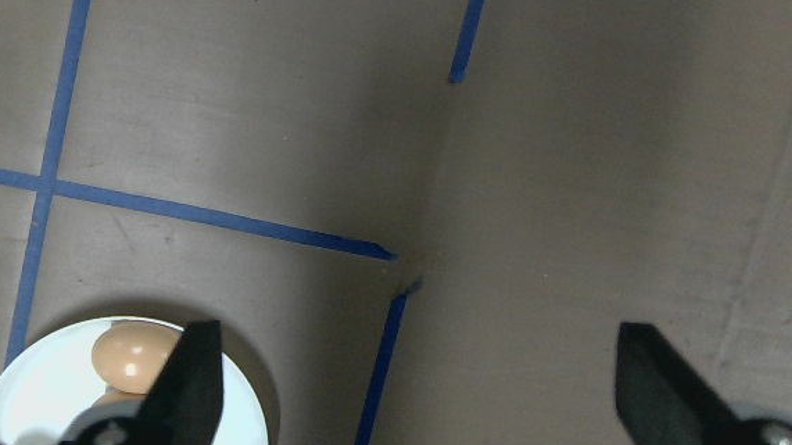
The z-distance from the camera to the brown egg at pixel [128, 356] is 0.38 metres.
